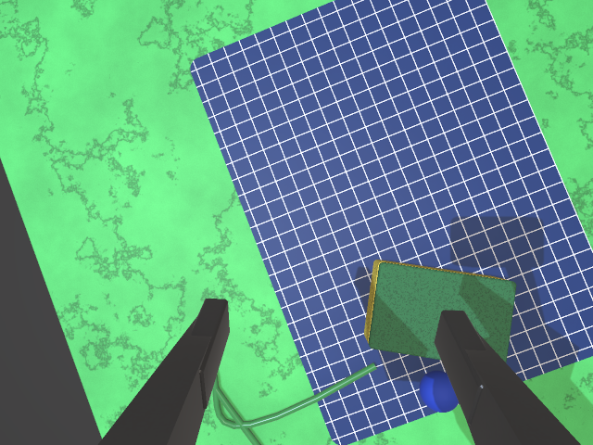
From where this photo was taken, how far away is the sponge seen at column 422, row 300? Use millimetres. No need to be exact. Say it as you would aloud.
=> Two hundred sixty-nine millimetres.
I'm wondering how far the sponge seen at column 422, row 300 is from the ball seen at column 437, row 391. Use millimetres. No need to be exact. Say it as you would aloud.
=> Sixty-nine millimetres.
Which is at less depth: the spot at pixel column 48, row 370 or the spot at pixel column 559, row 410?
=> The spot at pixel column 559, row 410.
